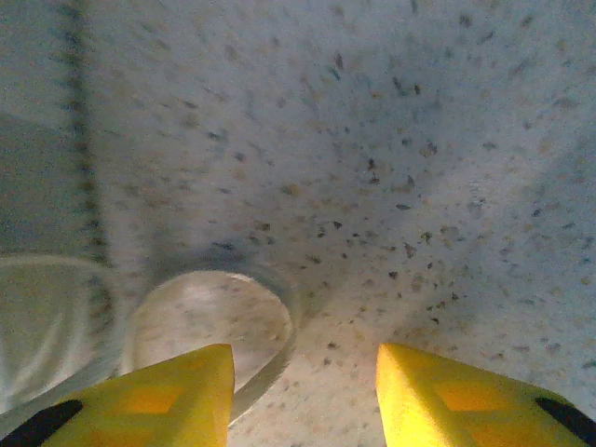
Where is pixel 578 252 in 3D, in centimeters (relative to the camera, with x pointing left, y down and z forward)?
(-6.0, 0.5, 7.7)

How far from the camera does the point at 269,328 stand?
0.10m

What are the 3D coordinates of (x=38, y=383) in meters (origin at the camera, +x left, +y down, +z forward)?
(0.061, 0.036, 0.084)

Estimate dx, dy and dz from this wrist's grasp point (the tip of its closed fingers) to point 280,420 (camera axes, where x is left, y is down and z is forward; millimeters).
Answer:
(7, 22, 13)

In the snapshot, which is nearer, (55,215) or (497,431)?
(497,431)

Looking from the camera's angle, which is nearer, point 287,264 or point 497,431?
point 497,431

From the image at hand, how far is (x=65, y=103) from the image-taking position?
0.08 metres

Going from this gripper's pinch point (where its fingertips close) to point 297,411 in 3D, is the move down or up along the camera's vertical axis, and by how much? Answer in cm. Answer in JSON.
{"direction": "down", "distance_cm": 1.8}

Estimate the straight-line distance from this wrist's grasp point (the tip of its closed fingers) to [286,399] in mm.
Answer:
19

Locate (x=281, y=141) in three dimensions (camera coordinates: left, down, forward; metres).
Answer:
(0.004, -0.019, 0.081)

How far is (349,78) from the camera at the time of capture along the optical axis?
0.245 feet

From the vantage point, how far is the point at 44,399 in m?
0.09

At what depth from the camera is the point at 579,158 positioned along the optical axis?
0.07 meters

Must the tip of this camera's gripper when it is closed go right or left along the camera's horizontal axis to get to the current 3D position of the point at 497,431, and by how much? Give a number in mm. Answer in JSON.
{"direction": "right", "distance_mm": 31}

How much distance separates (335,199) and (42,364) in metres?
0.08

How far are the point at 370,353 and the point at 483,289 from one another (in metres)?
0.03

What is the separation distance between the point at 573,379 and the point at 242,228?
0.287 ft

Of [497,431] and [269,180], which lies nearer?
[497,431]

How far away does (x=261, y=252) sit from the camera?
0.297 feet

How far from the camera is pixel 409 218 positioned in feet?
0.27

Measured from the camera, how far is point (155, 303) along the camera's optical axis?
0.10 metres

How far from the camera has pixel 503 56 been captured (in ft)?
0.23

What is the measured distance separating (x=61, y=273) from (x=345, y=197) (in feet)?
0.23
